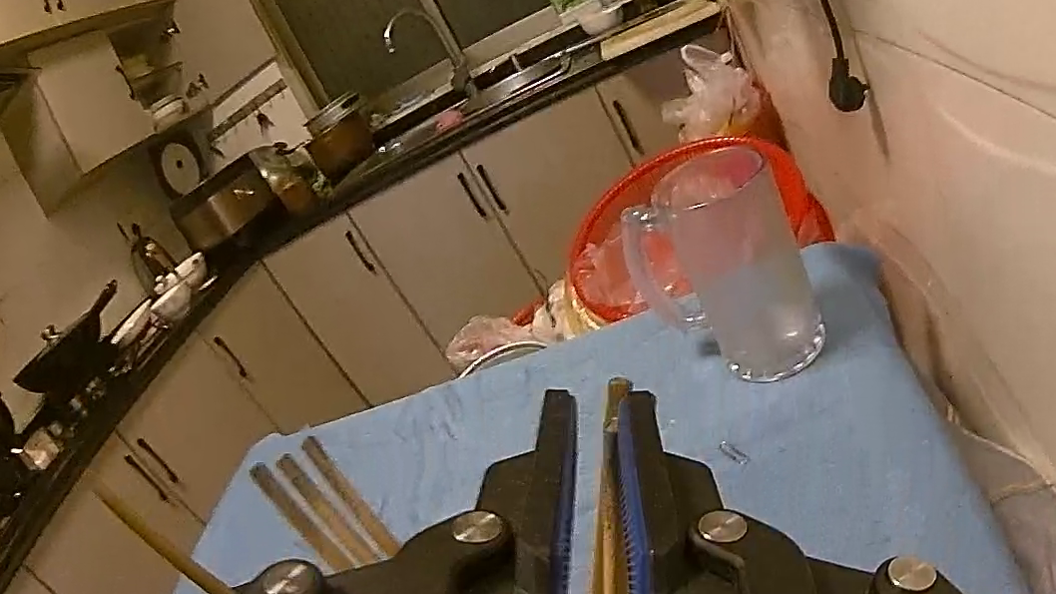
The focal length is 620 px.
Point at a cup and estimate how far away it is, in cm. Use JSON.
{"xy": [715, 256], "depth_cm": 38.2}
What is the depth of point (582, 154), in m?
1.466
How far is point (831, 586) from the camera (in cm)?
7.0
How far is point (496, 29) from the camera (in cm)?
195.9
